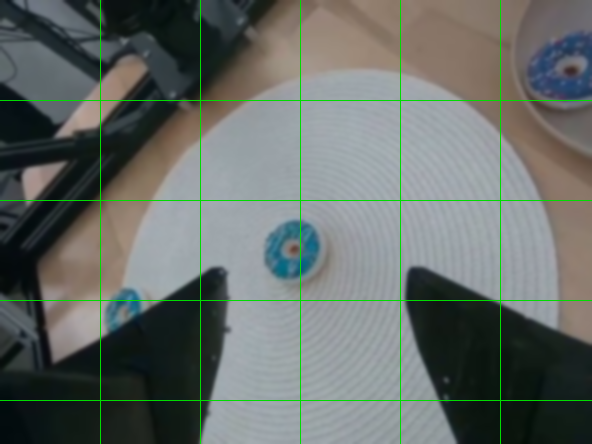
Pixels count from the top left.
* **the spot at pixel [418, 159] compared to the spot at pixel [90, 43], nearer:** The spot at pixel [418, 159]
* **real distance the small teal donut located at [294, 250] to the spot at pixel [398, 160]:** 10.4 cm
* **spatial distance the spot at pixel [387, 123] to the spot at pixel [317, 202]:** 8.3 cm
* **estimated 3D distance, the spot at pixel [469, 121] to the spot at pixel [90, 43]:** 186.6 cm
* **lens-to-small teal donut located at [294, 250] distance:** 29.9 cm
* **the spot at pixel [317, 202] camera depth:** 32.4 cm
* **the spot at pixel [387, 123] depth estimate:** 31.5 cm
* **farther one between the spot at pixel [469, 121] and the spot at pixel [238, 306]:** The spot at pixel [238, 306]
